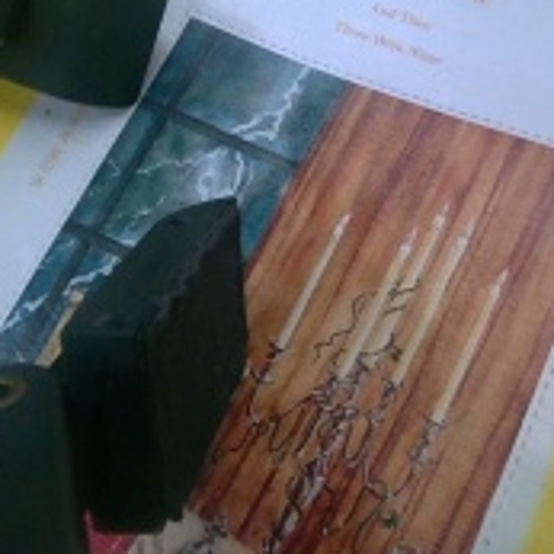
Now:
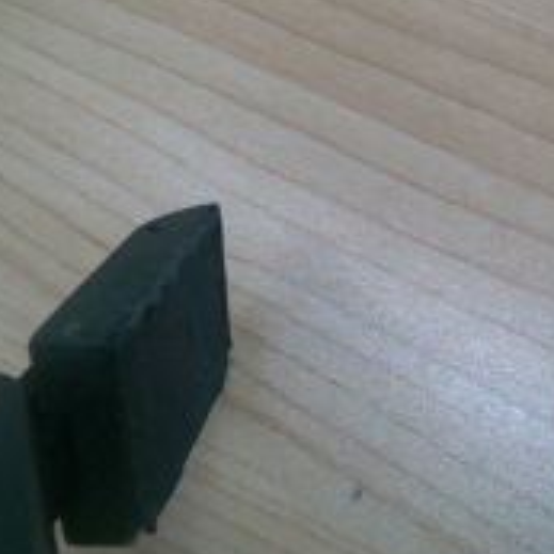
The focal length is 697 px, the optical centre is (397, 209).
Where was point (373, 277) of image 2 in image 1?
out of view
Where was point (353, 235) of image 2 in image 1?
out of view
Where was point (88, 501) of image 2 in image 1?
on the gripper
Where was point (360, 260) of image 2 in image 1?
out of view
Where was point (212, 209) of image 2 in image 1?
on the gripper
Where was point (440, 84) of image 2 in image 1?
out of view
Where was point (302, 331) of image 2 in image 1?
out of view
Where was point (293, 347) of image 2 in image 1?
out of view
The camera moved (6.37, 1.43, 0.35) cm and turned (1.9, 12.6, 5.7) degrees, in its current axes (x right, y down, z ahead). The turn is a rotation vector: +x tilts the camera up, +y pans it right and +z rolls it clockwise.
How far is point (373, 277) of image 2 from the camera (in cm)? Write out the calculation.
Match in image 1: out of view, so can't triangulate
Depth ≈ 11.4 cm
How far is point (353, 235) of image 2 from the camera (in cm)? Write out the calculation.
Match in image 1: out of view, so can't triangulate
Depth ≈ 11.8 cm
